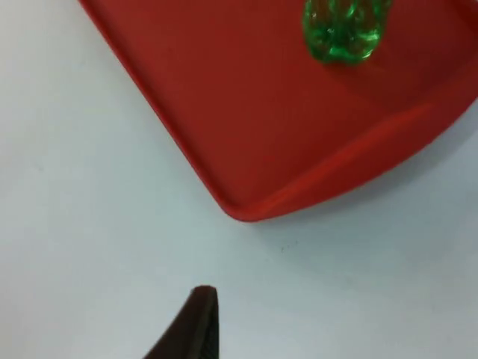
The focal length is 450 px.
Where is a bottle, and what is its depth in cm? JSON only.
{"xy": [344, 30], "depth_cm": 33.2}
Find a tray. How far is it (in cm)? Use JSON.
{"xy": [281, 131], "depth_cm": 34.9}
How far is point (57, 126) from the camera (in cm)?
36.9
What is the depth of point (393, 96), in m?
0.348
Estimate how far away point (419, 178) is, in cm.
33.6
